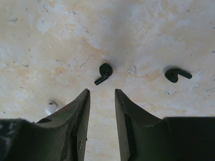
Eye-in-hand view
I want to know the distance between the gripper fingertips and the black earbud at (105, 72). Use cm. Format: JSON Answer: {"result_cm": 2.9}
